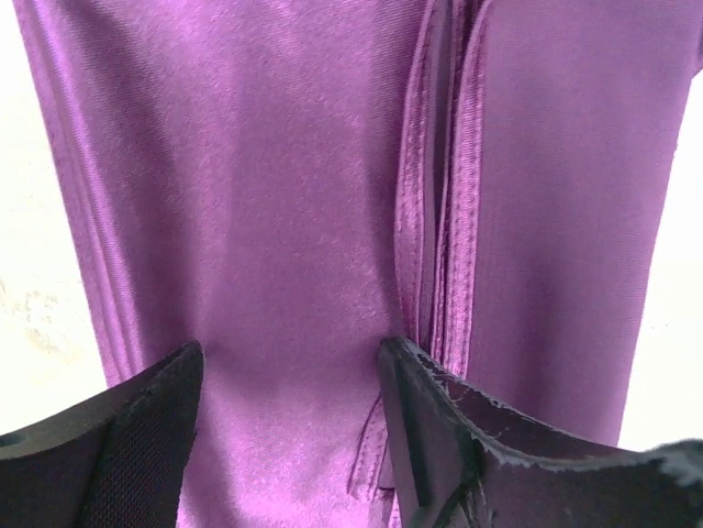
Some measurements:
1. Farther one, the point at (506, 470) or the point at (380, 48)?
That's the point at (380, 48).
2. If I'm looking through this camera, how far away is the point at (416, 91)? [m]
Around 0.127 metres.
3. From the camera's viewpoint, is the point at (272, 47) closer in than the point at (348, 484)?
Yes.
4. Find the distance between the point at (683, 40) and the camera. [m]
0.126 metres from the camera.
